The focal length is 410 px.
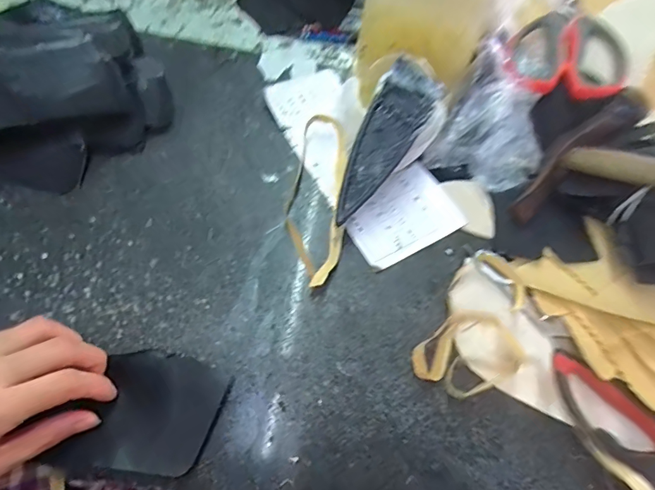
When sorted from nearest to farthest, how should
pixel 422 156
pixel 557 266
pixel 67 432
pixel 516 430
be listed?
pixel 67 432, pixel 516 430, pixel 557 266, pixel 422 156

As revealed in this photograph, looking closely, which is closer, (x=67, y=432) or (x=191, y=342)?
(x=67, y=432)

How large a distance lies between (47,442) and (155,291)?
0.114 metres

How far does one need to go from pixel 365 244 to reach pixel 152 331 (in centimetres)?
17.5

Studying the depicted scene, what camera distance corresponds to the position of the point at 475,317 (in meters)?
0.299

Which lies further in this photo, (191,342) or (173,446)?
(191,342)

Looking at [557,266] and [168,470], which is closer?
[168,470]

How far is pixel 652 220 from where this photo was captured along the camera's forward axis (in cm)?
28.6

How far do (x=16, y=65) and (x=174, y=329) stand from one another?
0.822 ft

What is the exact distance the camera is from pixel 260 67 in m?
0.422

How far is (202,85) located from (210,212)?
14.5cm

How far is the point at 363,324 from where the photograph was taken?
31.2 cm

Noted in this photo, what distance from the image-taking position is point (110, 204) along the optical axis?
1.143ft

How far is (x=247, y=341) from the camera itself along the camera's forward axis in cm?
30.3

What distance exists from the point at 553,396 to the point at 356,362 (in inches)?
5.41

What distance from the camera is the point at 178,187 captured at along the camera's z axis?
0.355 meters

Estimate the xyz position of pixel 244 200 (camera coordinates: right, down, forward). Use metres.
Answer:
(-0.071, -0.038, 0.355)

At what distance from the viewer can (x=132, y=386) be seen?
0.280 m

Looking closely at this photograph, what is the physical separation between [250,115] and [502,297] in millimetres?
277

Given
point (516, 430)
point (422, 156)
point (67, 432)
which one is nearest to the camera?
point (67, 432)

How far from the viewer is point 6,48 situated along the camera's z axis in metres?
0.342

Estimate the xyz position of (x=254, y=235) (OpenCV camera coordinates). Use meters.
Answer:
(-0.060, -0.008, 0.341)

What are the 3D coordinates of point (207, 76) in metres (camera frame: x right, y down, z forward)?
(-0.120, -0.168, 0.412)
